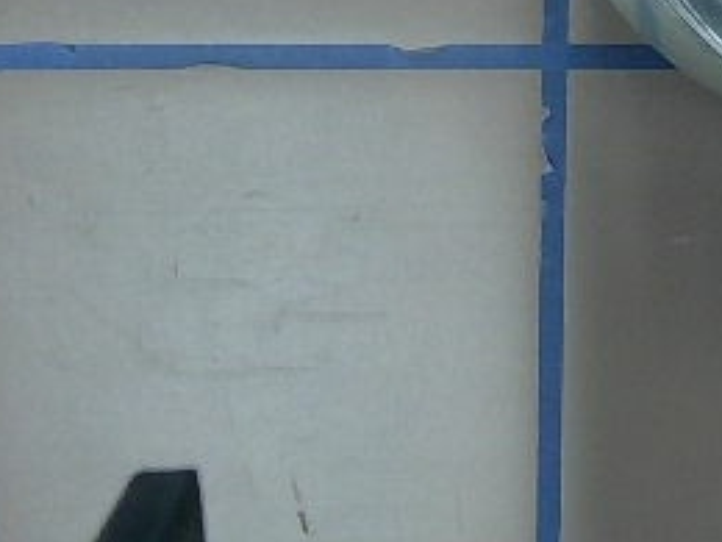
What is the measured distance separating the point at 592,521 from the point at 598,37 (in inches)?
7.85

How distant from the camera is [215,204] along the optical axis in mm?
524

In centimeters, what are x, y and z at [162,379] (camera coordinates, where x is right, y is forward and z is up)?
(-8.0, 54.5, -4.4)

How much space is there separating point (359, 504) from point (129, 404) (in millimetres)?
103

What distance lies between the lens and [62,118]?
52.3cm

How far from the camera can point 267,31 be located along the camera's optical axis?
50.6cm

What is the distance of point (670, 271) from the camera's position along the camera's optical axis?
0.510 metres

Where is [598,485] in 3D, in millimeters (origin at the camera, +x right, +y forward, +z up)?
(98, 535, -88)

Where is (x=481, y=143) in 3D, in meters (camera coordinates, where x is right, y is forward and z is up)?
(0.047, 0.507, 0.050)

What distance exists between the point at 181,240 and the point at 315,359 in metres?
0.072

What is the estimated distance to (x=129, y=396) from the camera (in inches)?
21.57

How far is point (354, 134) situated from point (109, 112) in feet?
0.315

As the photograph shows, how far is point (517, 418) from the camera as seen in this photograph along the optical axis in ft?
1.745

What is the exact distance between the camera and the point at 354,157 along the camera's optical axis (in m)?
0.514

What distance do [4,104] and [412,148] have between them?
0.528ft

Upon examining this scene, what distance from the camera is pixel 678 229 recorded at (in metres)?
0.506

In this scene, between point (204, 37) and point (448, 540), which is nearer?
point (204, 37)

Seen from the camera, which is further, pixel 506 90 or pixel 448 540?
pixel 448 540

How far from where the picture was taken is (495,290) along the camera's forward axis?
20.48 inches

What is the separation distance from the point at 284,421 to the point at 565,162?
0.156 meters
